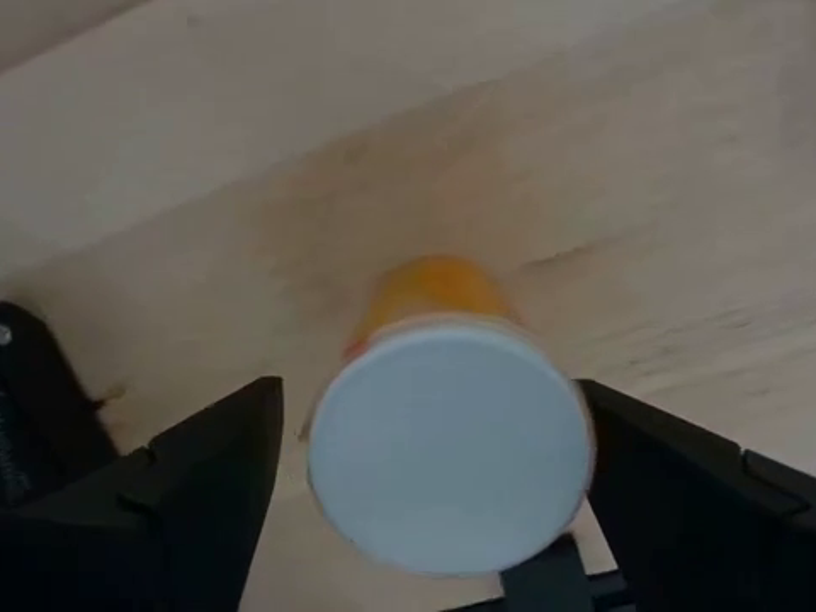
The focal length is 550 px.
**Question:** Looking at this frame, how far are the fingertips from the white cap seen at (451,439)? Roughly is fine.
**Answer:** 3 cm

